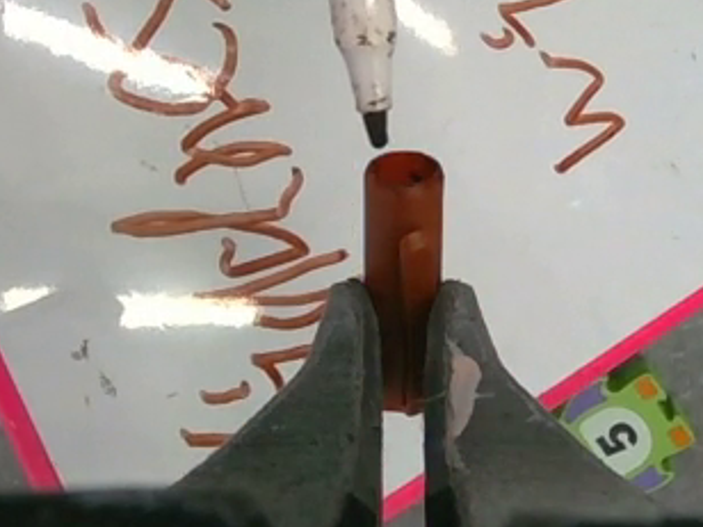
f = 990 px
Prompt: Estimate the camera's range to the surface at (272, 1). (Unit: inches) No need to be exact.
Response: 10 inches

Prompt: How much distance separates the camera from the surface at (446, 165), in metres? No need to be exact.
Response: 0.28 metres

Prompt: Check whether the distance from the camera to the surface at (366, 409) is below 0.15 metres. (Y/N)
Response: Y

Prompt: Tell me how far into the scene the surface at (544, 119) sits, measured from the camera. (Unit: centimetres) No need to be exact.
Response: 30 centimetres

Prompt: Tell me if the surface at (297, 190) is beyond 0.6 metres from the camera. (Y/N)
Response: N

